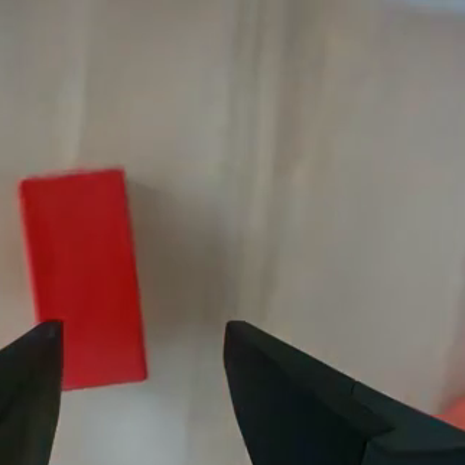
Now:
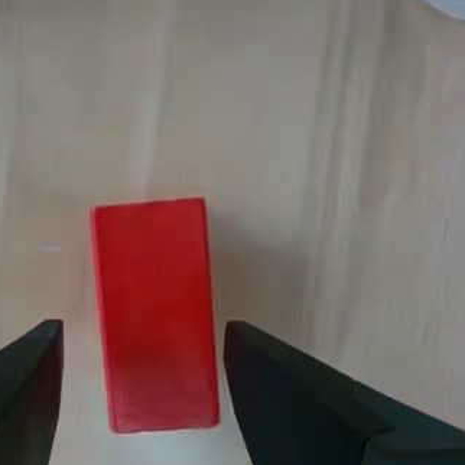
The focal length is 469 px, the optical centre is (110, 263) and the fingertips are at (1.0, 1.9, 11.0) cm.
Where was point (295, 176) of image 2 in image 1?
[213, 149]
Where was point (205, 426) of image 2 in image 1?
[133, 382]
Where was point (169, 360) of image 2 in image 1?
[97, 322]
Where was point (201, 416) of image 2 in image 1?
[128, 373]
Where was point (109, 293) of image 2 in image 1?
[39, 265]
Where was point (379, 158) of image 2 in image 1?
[290, 131]
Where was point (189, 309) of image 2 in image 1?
[112, 274]
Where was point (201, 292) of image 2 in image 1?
[122, 257]
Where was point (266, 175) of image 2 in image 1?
[186, 148]
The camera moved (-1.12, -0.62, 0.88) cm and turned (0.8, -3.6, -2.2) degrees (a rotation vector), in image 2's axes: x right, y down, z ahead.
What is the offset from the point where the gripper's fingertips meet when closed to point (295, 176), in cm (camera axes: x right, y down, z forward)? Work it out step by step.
Match in image 1: (213, 149)
Lens distortion: small
Without the rotation = (213, 149) rotated by (-0.8, 3.6, 2.2) degrees = (248, 159)
Parallax in x = 248 - 295 = -47 px
Pixels from centre = 248 - 110 = 138 px
Depth = (focal length * move right - pixels from centre * move ahead) / parallax = (469 * (-1.12) - 138 * 0.88) / (-47) = (-525.28 - 121.44) / (-47) = -646.72 / (-47) = 13.8 cm
Right of the camera = (x - centre x) * depth / focal length = (295 - 110) * 13.8 / 469 = 5.4 cm
Down from the camera = (y - centre y) * depth / focal length = (176 - 263) * 13.8 / 469 = -2.6 cm
Offset = (right, down, depth) - fingertips = (5.4, -2.6, 13.8) - (1.0, 1.9, 11.0) = (4.4, -4.5, 2.8) cm
Would closing now pinch that exact spot? no
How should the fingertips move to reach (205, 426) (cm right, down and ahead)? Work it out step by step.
Match in image 1: (133, 382)
Lens distortion: small
Without the rotation = (133, 382) rotated by (-0.8, 3.6, 2.2) degrees = (158, 391)
Parallax in x = 158 - 205 = -47 px
Pixels from centre = 158 - 110 = 48 px
Depth = (focal length * move right - pixels from centre * move ahead) / parallax = (469 * (-1.12) - 48 * 0.88) / (-47) = (-525.28 - 42.24) / (-47) = -567.52 / (-47) = 12.1 cm
Right of the camera = (x - centre x) * depth / focal length = (205 - 110) * 12.1 / 469 = 2.5 cm
Down from the camera = (y - centre y) * depth / focal length = (426 - 263) * 12.1 / 469 = 4.2 cm
Offset = (right, down, depth) - fingertips = (2.5, 4.2, 12.1) - (1.0, 1.9, 11.0) = (1.5, 2.3, 1.1) cm
Would closing now pinch that exact spot? no
